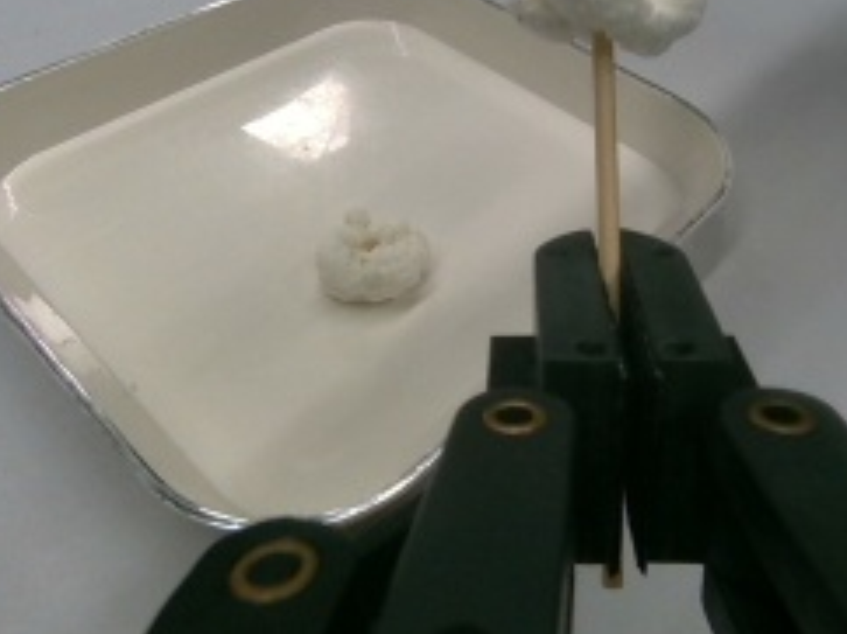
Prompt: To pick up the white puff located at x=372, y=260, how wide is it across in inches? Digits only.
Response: 0.9

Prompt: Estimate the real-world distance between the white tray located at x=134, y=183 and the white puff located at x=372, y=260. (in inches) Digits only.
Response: 2.9

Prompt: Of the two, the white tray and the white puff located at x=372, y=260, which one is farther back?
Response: white tray

